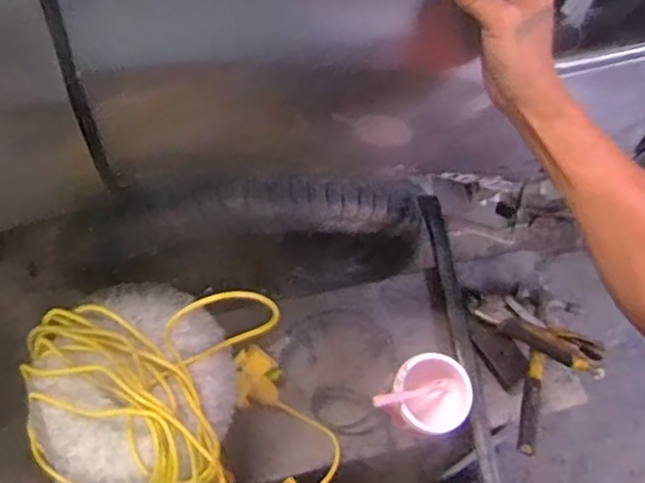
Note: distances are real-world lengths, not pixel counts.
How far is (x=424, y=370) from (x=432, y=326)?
0.08 metres

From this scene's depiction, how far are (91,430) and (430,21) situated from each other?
0.57 m

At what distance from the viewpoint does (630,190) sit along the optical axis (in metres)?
0.45

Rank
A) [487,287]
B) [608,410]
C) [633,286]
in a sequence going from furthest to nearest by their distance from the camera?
[608,410] > [487,287] > [633,286]

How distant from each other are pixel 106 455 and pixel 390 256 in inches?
30.22

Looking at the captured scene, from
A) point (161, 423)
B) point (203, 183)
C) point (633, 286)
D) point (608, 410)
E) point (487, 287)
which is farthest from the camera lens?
point (608, 410)

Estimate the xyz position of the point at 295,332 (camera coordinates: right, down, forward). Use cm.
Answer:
(-4.0, 13.2, 87.7)

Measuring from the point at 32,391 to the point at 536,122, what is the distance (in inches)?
24.52

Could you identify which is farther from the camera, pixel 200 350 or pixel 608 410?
pixel 608 410

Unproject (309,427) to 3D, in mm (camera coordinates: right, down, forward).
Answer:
(-18, 259, 842)

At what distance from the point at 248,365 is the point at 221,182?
258 millimetres

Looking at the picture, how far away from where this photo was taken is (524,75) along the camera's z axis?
0.48 meters

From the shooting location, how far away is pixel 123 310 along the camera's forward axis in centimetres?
72.5

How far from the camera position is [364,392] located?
86.7 cm

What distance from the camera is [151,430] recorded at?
66.8 cm

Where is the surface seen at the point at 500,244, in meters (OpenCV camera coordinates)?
(0.458, 0.009, 1.557)

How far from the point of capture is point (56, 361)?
2.327 ft

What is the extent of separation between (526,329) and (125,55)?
65.6 cm

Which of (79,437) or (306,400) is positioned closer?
(79,437)

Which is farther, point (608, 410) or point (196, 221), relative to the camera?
point (608, 410)

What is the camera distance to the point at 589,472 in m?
1.41

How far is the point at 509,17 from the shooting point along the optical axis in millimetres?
474

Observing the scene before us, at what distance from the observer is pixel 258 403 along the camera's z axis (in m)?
0.84
